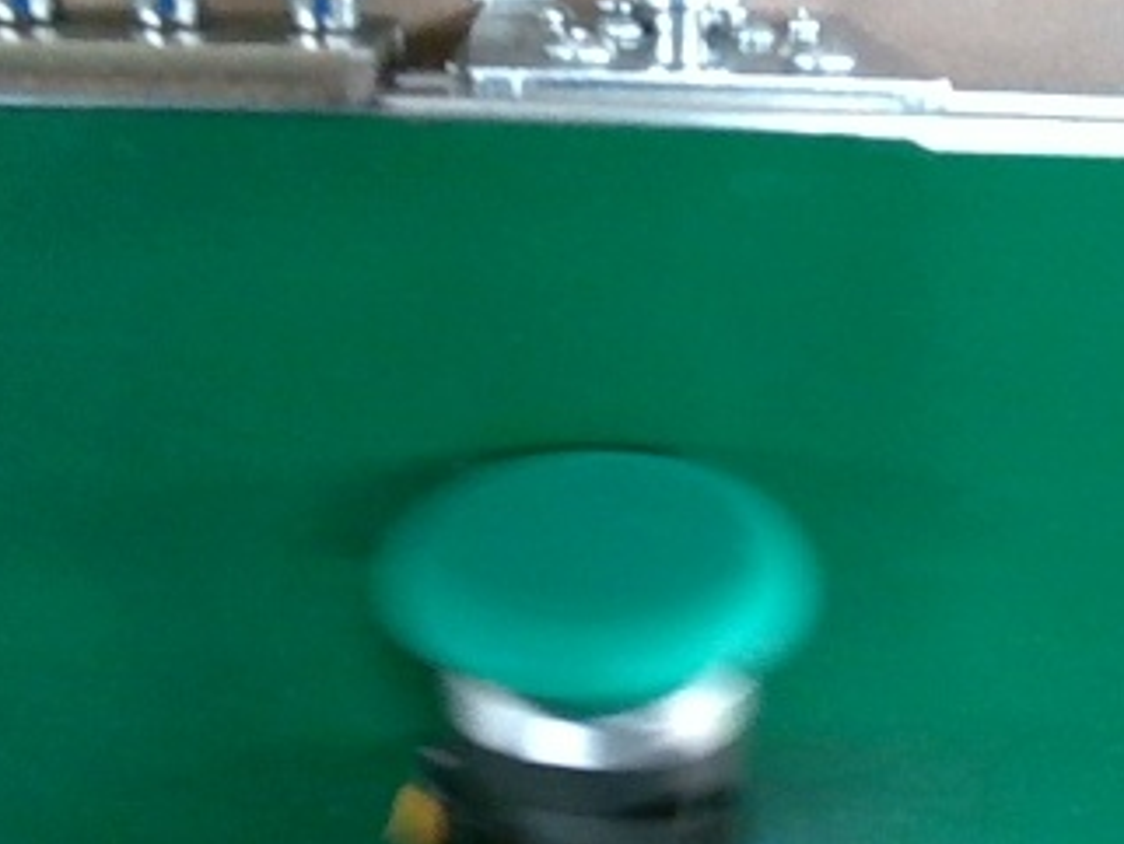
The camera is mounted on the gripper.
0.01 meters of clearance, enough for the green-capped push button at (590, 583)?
No

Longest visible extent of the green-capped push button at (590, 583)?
0.048 meters

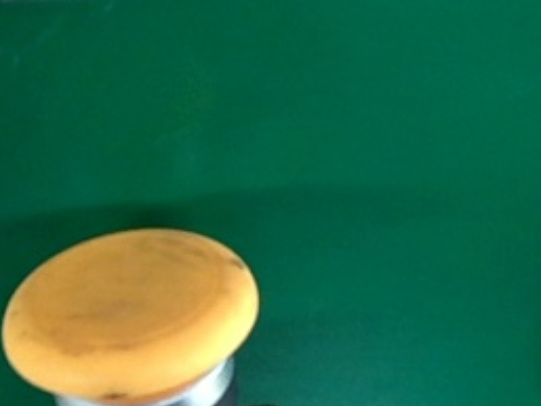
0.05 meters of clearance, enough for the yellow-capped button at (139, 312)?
Yes

